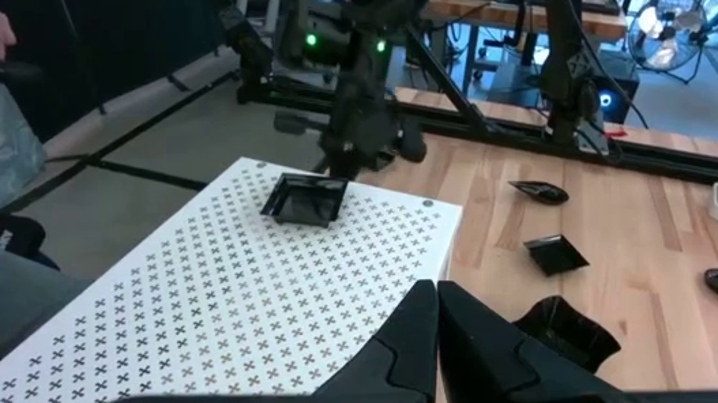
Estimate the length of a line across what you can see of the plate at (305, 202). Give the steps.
Actual size ≈ 6.3 cm
Edges: (270, 195), (341, 203)
Apparent size = √((341 - 270)² + (203 - 195)²) = 71 px
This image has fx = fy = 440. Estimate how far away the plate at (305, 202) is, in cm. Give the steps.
Distance = focal length × actual size / apparent size = 440 × 6.3 / 71 = 39.0 cm
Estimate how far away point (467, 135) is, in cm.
82.5
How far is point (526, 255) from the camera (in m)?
0.587
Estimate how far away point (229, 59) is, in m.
3.494
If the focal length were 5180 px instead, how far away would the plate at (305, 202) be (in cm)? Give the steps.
Distance = focal length × actual size / apparent size = 5180 × 6.3 / 71 = 459.6 cm
